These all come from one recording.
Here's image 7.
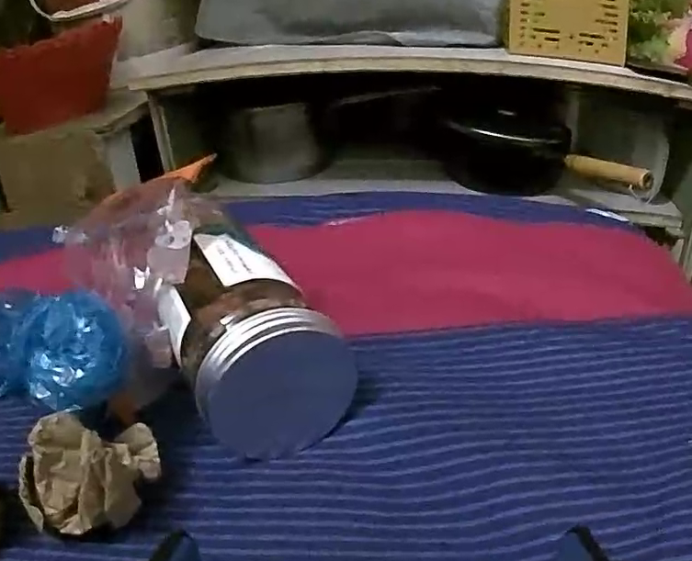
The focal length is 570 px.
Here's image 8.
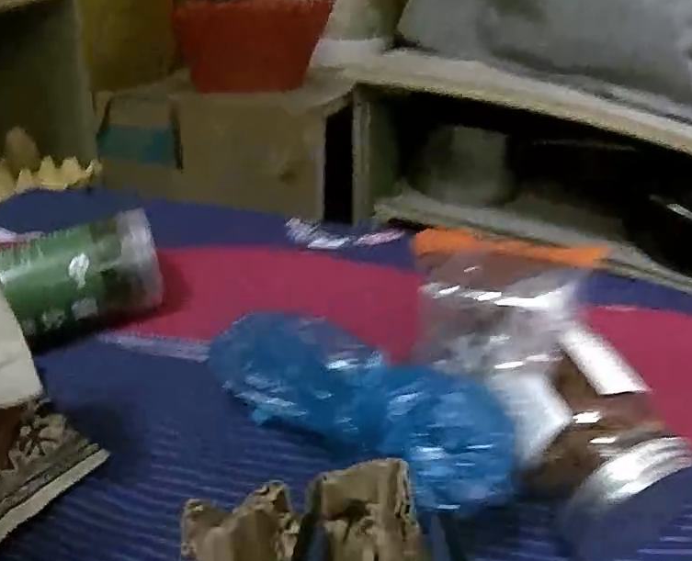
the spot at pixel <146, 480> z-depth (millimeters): 210
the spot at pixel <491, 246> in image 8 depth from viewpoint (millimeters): 210
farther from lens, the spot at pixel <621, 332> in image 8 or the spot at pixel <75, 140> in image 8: spot at pixel <75, 140> in image 8
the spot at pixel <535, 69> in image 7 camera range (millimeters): 588
